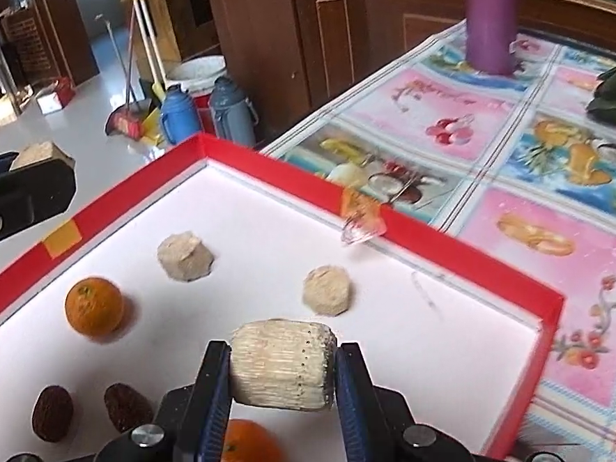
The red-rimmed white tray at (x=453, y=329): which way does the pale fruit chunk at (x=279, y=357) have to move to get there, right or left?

right

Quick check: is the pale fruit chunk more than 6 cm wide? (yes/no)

no

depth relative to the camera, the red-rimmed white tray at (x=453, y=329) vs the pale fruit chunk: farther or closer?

farther

